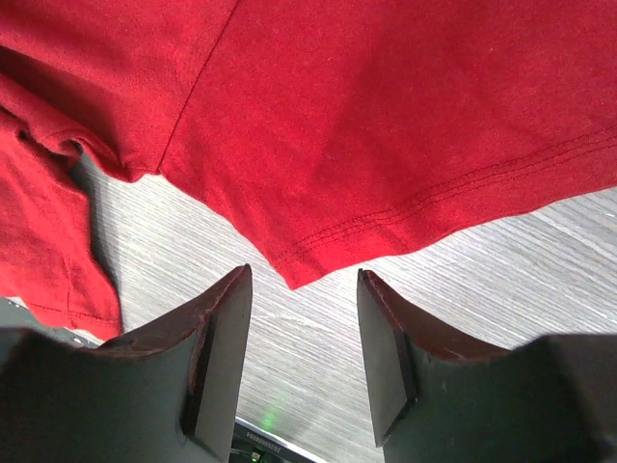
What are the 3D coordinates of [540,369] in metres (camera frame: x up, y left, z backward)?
(-0.014, -0.022, -0.036)

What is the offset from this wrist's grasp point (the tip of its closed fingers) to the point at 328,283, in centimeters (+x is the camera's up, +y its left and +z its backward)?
(-1.3, -1.4, -7.5)

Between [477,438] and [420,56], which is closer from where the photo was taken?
[477,438]

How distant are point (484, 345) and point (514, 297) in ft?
0.480

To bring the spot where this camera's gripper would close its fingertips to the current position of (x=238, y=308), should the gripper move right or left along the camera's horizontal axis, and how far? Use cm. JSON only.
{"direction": "left", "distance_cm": 1.9}

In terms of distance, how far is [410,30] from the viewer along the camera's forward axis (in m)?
0.142

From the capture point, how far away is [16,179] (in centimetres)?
24.2

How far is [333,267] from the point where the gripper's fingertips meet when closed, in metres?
0.065

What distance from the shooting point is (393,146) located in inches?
6.64

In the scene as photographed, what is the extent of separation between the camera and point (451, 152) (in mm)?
164

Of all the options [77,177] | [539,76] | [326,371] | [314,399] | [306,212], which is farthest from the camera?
[314,399]

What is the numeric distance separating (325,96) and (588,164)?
112 millimetres

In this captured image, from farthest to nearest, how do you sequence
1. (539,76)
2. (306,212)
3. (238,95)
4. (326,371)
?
(326,371), (306,212), (238,95), (539,76)

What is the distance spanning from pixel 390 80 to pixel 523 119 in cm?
5.6

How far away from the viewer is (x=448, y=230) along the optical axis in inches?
7.24

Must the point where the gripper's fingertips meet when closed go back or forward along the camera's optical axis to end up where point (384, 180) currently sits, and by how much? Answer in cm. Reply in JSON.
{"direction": "forward", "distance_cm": 2.9}

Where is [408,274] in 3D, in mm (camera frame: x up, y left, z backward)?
(-24, -54, -207)

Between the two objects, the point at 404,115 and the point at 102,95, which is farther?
the point at 102,95

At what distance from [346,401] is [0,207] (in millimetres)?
285

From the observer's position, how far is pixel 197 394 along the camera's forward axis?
76 mm

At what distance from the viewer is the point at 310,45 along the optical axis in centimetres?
15.4

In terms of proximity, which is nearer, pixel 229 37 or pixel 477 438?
pixel 477 438

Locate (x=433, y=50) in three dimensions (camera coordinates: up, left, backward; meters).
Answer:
(0.070, -0.048, -0.145)

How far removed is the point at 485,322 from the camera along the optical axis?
0.211 meters

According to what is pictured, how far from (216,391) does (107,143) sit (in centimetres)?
16.9

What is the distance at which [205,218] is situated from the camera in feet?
0.726

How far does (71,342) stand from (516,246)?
14.22 inches
